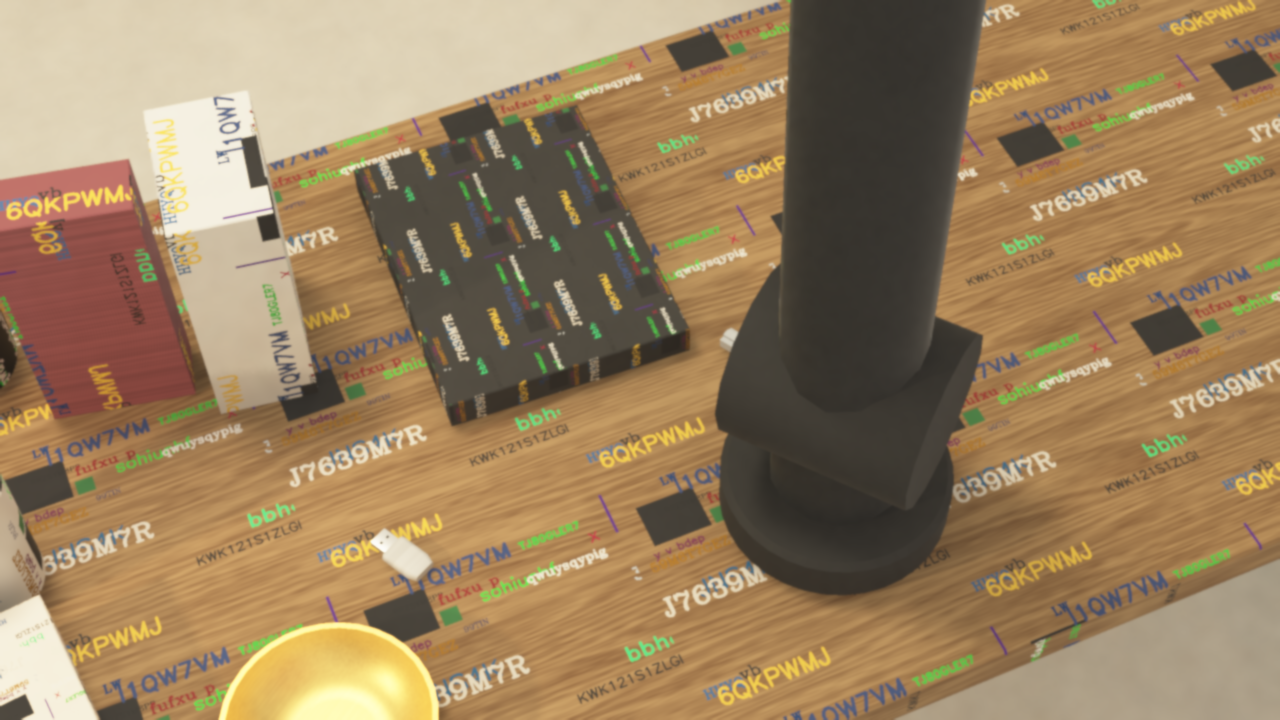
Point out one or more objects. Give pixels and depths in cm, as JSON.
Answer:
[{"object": "plug", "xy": [402, 555], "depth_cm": 114.3}]

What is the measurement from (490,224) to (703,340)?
0.158 meters

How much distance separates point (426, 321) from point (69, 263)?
0.742ft

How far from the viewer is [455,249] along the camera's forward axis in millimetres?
1254

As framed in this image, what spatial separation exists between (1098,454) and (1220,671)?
32.08 inches

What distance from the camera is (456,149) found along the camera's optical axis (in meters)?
1.303

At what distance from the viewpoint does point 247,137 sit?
1.109 metres

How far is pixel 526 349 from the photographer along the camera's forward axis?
1.208 meters

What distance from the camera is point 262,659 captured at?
3.555 ft

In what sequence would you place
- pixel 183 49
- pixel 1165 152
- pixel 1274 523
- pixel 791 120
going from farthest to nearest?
pixel 183 49 → pixel 1165 152 → pixel 1274 523 → pixel 791 120

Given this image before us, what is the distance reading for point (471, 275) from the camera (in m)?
1.242

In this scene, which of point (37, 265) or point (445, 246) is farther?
point (445, 246)

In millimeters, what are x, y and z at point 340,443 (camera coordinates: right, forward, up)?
(-183, 1197, -51)

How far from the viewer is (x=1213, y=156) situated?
1.327 metres

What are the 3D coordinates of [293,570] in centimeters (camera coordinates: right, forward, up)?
(-20.2, 114.6, -12.3)

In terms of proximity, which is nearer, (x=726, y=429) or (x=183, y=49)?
(x=726, y=429)

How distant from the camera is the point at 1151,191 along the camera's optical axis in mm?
1310

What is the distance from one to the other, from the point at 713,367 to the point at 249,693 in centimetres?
35.0
